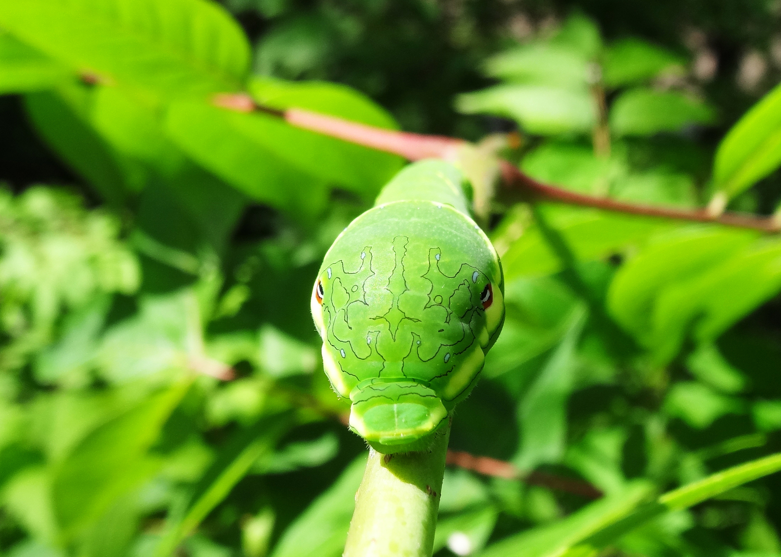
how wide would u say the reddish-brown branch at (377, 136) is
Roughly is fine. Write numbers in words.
two millimetres
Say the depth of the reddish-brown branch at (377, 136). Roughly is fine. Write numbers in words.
ninety-seven millimetres
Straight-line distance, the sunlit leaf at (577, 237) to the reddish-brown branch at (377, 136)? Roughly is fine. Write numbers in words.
twenty-six millimetres
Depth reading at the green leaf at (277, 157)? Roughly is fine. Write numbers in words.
one hundred eighteen millimetres
